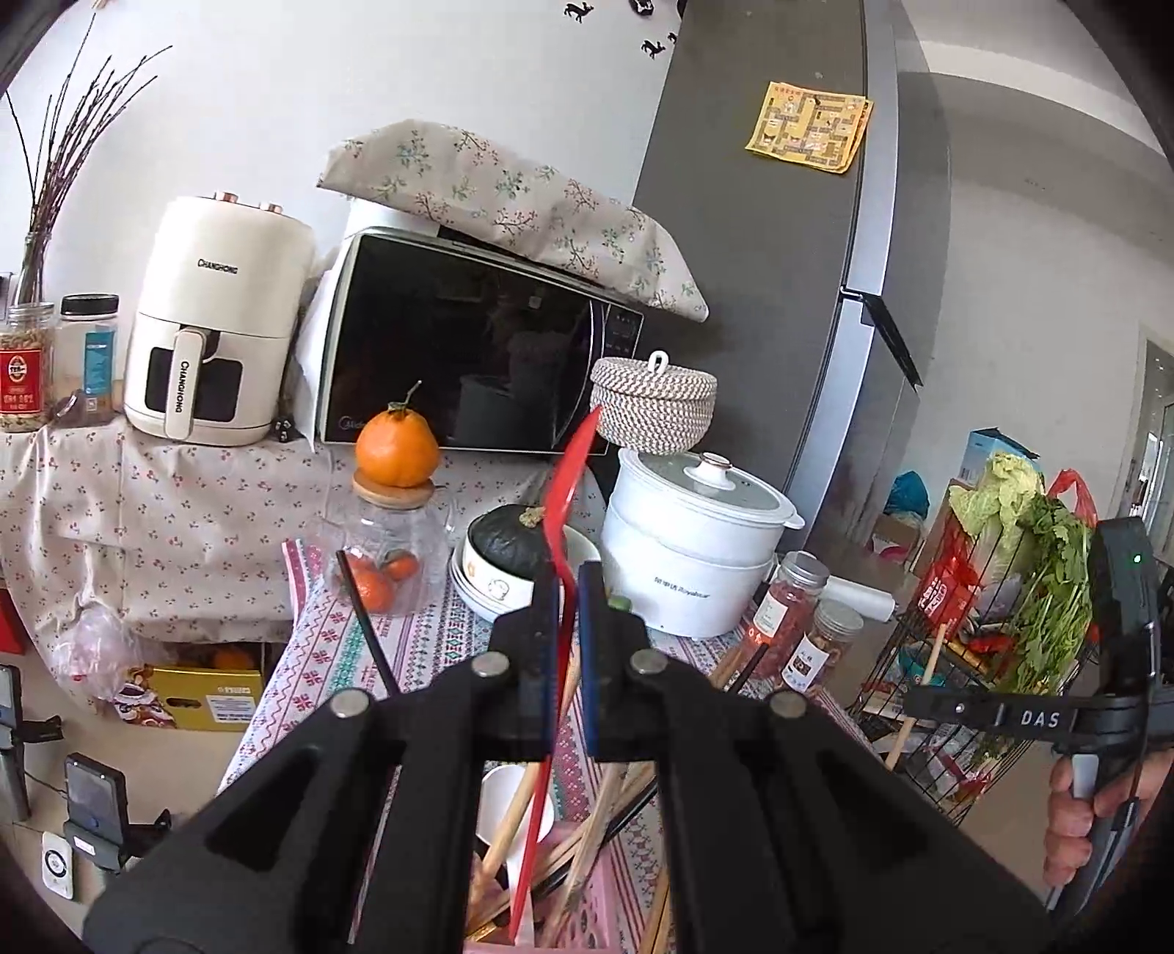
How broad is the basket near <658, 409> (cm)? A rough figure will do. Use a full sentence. For the basket near <658, 409>, the width is 16 cm.
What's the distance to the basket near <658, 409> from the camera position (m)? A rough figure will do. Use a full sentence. In this image, the depth of the basket near <658, 409> is roughly 0.51 m.
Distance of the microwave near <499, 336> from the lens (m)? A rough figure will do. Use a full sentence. Along the camera's viewing axis, the microwave near <499, 336> is 0.55 m out.
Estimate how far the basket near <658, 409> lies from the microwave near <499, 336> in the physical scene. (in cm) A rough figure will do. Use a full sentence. From the microwave near <499, 336> to the basket near <658, 409> it is 22 cm.
